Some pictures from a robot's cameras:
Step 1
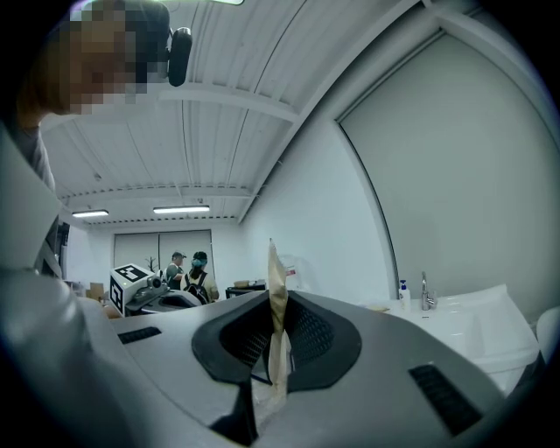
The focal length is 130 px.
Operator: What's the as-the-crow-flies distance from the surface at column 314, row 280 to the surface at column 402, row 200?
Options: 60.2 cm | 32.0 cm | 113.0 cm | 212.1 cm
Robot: 113.0 cm
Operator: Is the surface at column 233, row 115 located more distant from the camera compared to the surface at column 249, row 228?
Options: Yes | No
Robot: No
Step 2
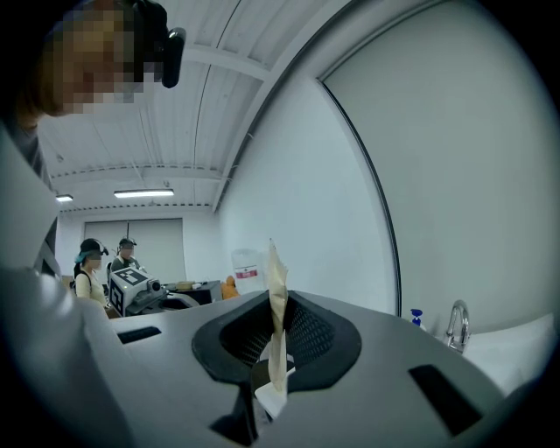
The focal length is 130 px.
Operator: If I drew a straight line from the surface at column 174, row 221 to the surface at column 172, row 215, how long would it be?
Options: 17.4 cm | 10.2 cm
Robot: 17.4 cm
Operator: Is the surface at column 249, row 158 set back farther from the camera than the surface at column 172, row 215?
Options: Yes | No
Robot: No
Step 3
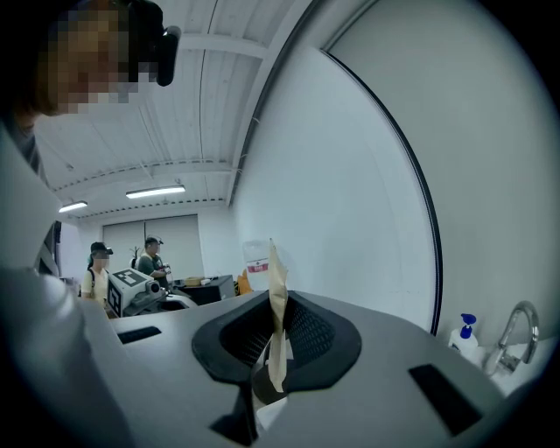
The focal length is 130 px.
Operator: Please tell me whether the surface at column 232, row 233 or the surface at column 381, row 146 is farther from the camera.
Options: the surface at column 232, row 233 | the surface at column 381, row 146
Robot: the surface at column 232, row 233
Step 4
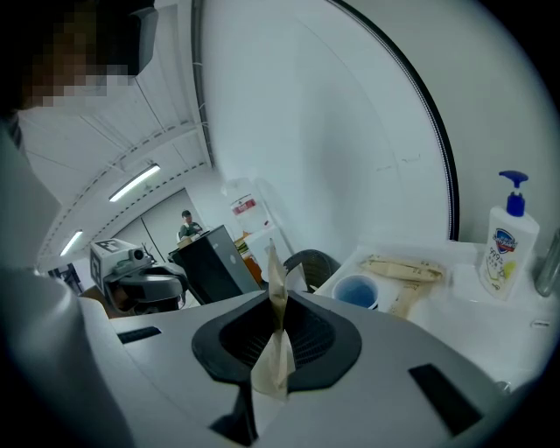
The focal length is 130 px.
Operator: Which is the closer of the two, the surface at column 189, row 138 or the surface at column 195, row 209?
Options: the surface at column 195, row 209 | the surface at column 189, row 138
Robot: the surface at column 189, row 138
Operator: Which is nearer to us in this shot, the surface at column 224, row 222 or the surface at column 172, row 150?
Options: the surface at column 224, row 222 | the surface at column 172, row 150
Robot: the surface at column 172, row 150
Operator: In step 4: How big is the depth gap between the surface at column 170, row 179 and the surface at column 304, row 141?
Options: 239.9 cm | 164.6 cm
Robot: 239.9 cm
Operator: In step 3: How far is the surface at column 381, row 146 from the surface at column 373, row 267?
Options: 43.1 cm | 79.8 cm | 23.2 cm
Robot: 43.1 cm
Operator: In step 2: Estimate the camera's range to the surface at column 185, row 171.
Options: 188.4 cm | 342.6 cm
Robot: 188.4 cm
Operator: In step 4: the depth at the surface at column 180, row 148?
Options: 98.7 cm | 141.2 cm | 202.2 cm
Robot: 202.2 cm
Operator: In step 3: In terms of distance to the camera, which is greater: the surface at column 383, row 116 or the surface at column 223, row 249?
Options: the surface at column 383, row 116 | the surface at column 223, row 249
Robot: the surface at column 223, row 249
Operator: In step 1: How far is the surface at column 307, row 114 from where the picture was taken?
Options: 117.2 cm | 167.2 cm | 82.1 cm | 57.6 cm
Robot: 117.2 cm
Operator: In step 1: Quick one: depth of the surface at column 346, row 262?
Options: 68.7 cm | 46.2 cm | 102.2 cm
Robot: 102.2 cm
